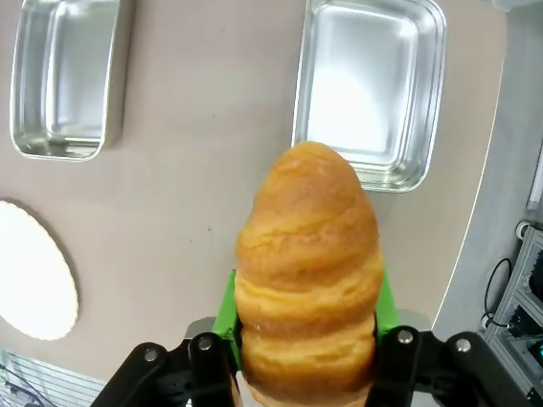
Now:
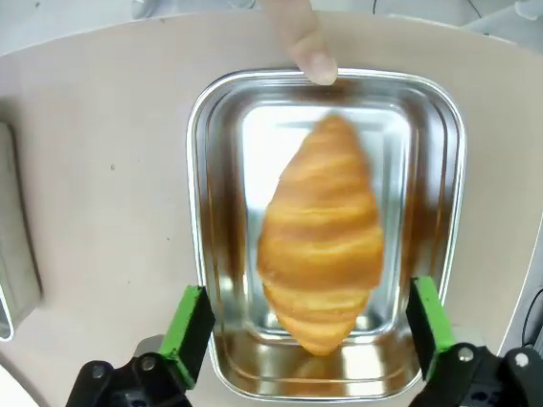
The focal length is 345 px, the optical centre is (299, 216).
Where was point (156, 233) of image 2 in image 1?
[247, 79]
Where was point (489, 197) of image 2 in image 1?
[462, 84]
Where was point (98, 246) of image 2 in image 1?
[194, 89]
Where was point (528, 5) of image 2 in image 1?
out of view
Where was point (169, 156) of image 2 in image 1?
[267, 29]
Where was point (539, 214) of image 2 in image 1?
[495, 102]
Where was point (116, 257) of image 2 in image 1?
[208, 97]
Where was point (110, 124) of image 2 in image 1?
[227, 4]
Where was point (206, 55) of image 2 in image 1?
out of view
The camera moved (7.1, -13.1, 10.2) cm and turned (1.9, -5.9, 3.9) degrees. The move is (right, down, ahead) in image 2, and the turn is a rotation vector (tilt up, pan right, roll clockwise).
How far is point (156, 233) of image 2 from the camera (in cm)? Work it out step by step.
Match in image 1: (247, 79)
Lens distortion: too large to triangulate
Depth by eye ≈ 22.0 cm
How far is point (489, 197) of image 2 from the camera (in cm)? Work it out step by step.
Match in image 1: (462, 84)
Lens distortion: too large to triangulate
Depth by eye ≈ 20.7 cm
